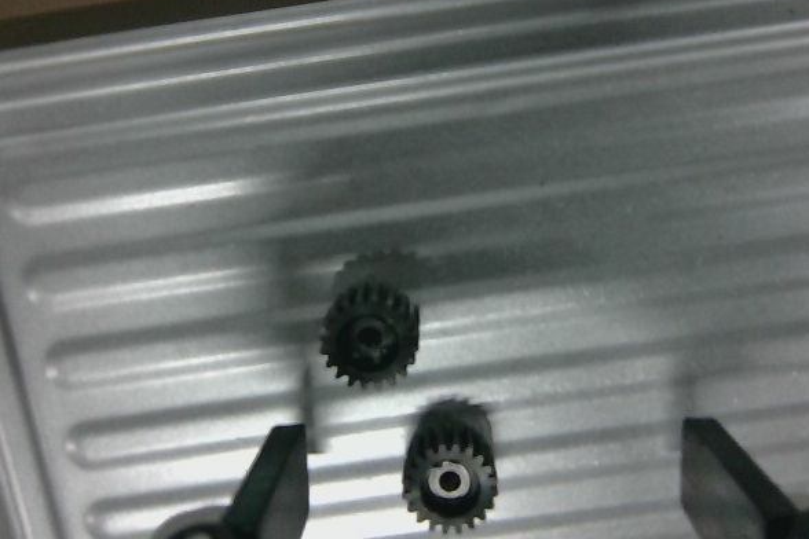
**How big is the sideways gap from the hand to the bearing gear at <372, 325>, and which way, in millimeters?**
left: 27

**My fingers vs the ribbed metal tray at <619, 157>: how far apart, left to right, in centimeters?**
right: 2.8

